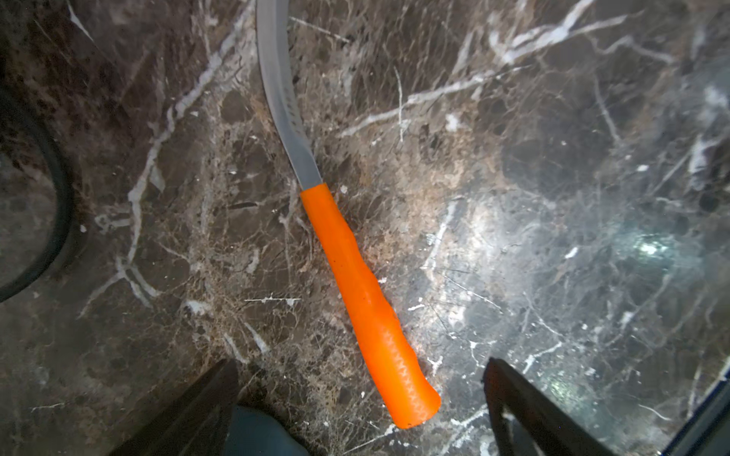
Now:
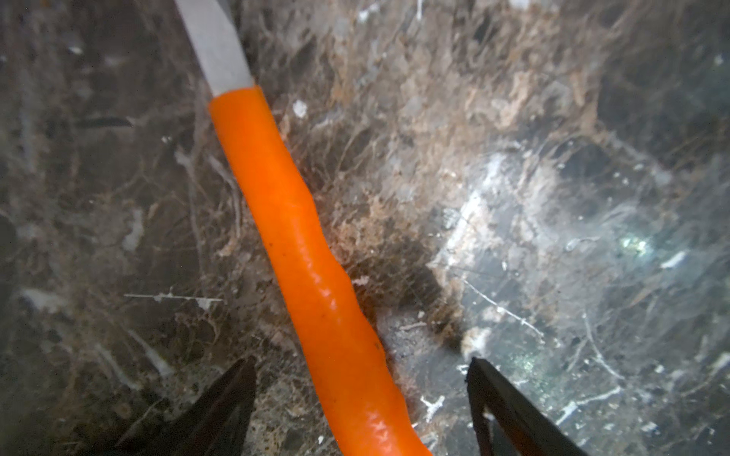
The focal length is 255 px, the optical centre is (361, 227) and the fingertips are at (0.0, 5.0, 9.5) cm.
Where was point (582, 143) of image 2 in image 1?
[499, 191]
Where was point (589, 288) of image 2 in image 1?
[523, 274]
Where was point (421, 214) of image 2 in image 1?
[413, 238]
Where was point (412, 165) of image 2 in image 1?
[405, 212]
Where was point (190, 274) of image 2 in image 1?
[283, 284]
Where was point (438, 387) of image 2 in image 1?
[437, 350]
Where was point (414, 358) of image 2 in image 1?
[419, 329]
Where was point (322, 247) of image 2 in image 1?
[360, 261]
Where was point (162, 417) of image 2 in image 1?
[260, 383]
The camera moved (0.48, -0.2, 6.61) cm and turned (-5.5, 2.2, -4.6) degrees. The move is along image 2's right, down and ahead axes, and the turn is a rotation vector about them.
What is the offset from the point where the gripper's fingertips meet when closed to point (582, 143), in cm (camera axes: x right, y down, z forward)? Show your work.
Same point in image 1: (499, 191)
Lens distortion: small
Without the rotation = (499, 191) rotated by (5.5, -2.2, 4.6) degrees = (492, 177)
Parallax in x = 492 - 582 = -90 px
Pixels from centre = 492 - 361 = 131 px
Depth = (focal length * move right - pixels from centre * move ahead) / parallax = (255 * 0.48 - 131 * 6.61) / (-90) = (122.4 - 865.91) / (-90) = -743.51 / (-90) = 8.3 cm
Right of the camera = (x - centre x) * depth / focal length = (582 - 361) * 8.3 / 255 = 7.2 cm
Down from the camera = (y - centre y) * depth / focal length = (143 - 227) * 8.3 / 255 = -2.7 cm
From the fingertips = (right, down, depth) - fingertips = (7.2, -2.7, 8.3) - (0.0, 5.0, 9.5) = (7.2, -7.7, -1.2) cm
Between the fingers? no
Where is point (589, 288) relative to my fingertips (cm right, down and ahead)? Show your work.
Same point in image 1: (523, 274)
Lens distortion: small
Without the rotation = (523, 274) rotated by (5.5, -2.2, 4.6) degrees = (504, 260)
Parallax in x = 504 - 589 = -85 px
Pixels from centre = 504 - 361 = 143 px
Depth = (focal length * move right - pixels from centre * move ahead) / parallax = (255 * 0.48 - 143 * 6.61) / (-85) = (122.4 - 945.23) / (-85) = -822.83 / (-85) = 9.7 cm
Right of the camera = (x - centre x) * depth / focal length = (589 - 361) * 9.7 / 255 = 8.7 cm
Down from the camera = (y - centre y) * depth / focal length = (288 - 227) * 9.7 / 255 = 2.3 cm
From the fingertips = (right, down, depth) - fingertips = (8.7, 2.3, 9.7) - (0.0, 5.0, 9.5) = (8.7, -2.7, 0.2) cm
Between the fingers? no
